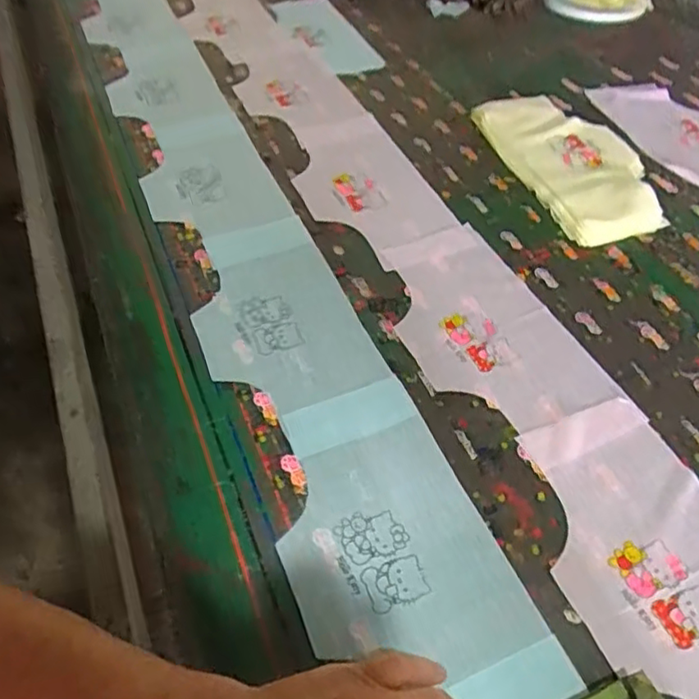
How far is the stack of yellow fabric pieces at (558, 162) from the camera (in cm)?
85.6
